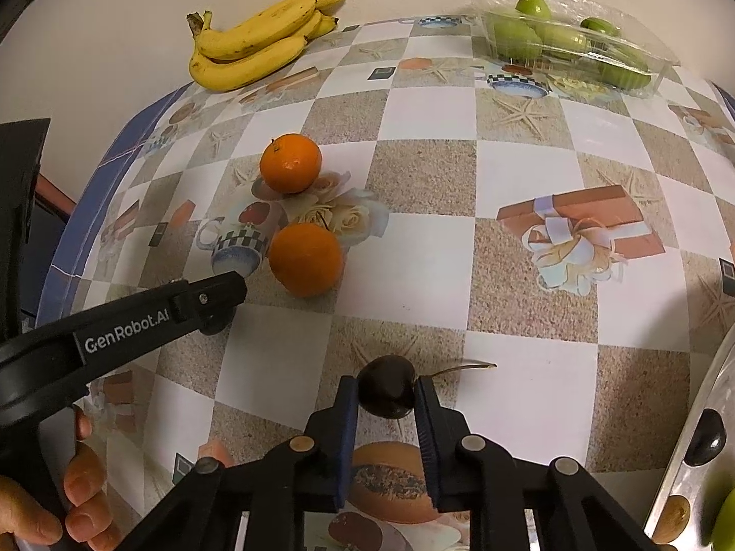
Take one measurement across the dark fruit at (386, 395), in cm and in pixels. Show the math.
Actual span ≈ 2.6 cm
Edge pixels: (386, 355), (386, 418)
Span in the image = 418 − 355 = 63 px
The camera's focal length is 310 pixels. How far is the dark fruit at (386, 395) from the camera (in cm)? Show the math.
Depth = focal length × actual span ÷ span in the image = 310 × 2.6 ÷ 63 = 12.8 cm
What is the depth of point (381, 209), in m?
0.172
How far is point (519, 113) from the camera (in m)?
0.173
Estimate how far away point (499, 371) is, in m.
0.132
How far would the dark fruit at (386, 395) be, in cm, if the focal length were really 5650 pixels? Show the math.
Depth = focal length × actual span ÷ span in the image = 5650 × 2.6 ÷ 63 = 233.2 cm
